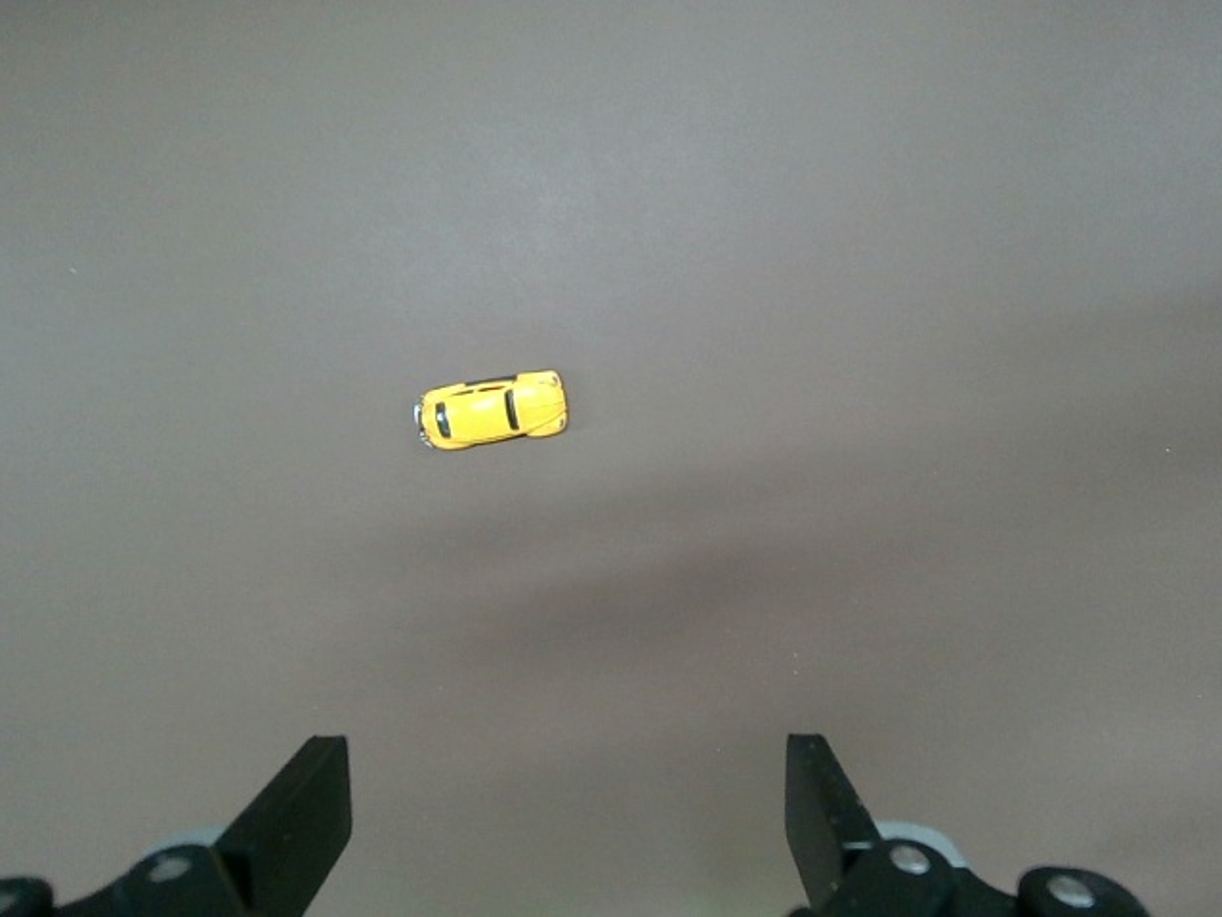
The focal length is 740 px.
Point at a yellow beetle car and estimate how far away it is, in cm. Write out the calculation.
Location: (464, 415)
Edge pixels: (417, 421), (566, 400)
Size in the image = sqrt((566 - 417)^2 + (421 - 400)^2) = 150 px
Actual size ≈ 10.9 cm
Distance from the camera = focal length * actual size / size in the image = 740 * 10.9 / 150 = 53.8 cm
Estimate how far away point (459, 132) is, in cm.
51.9
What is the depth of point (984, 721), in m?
0.617
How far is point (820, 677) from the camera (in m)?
0.605
